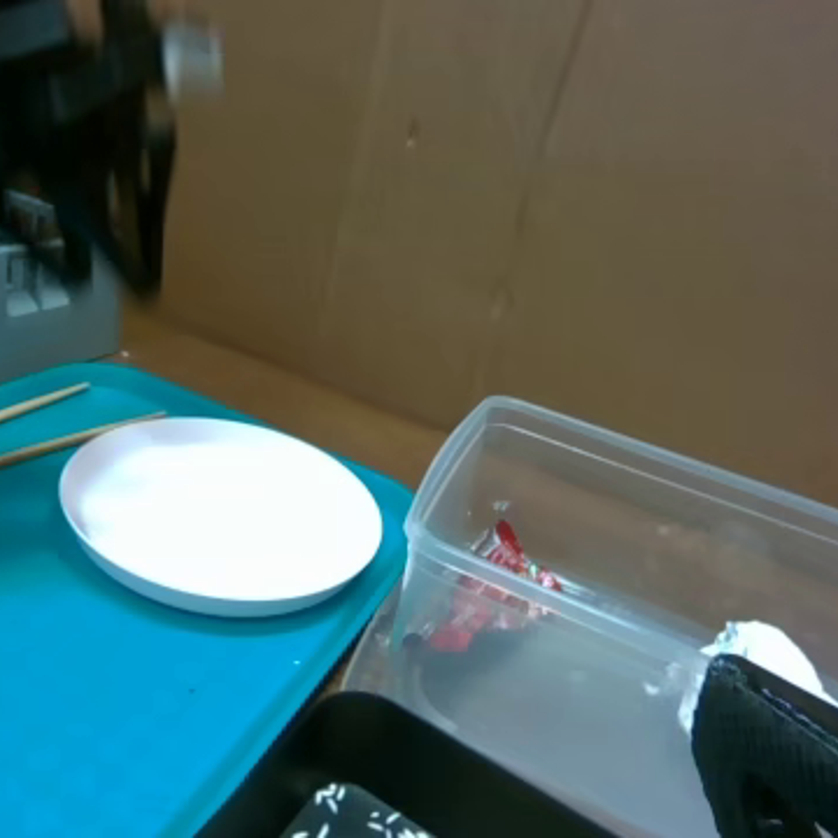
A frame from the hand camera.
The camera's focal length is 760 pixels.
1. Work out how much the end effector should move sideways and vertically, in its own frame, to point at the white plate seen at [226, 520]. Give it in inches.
2.5 inches to the left and 6.7 inches down
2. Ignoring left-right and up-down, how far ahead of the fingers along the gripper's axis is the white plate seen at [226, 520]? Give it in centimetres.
30.8 centimetres
